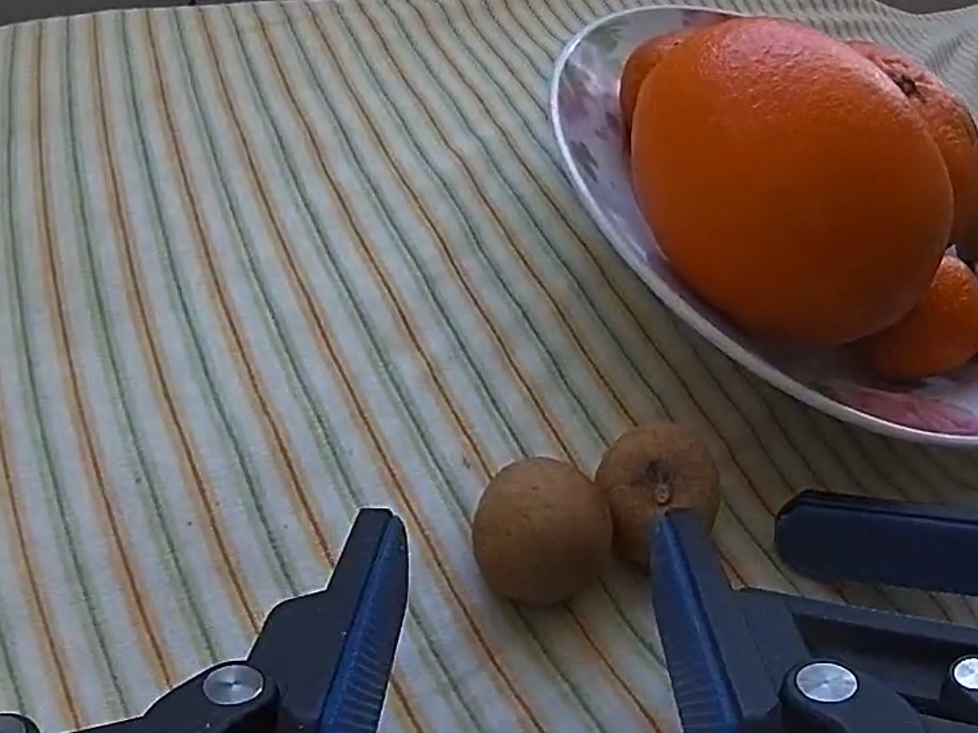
Prompt: Measure the flowered plate at (973, 406) to the small brown longan at (542, 526), straight line. Use a full sentence.
Response: The distance from the flowered plate at (973, 406) to the small brown longan at (542, 526) is 11.8 centimetres.

Prompt: How wide is the small brown longan at (542, 526) where the fingers would close on it? Use a full sentence.
Response: The small brown longan at (542, 526) measures 2.5 centimetres across.

Prompt: For this image, determine the depth of the small brown longan at (542, 526). Use a full sentence.
Response: The range from the camera to the small brown longan at (542, 526) is 13.7 centimetres.

